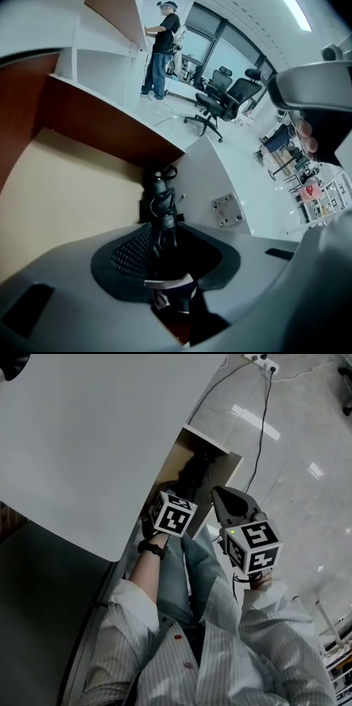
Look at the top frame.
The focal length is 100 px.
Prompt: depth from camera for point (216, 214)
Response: The camera is 142 millimeters from point (216, 214).

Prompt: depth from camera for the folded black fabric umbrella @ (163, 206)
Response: The camera is 156 millimeters from the folded black fabric umbrella @ (163, 206).

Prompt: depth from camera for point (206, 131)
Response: The camera is 1516 millimeters from point (206, 131).

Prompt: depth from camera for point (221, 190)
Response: The camera is 151 millimeters from point (221, 190).

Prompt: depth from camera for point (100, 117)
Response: The camera is 117 millimeters from point (100, 117).

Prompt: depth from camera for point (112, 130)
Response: The camera is 142 millimeters from point (112, 130).

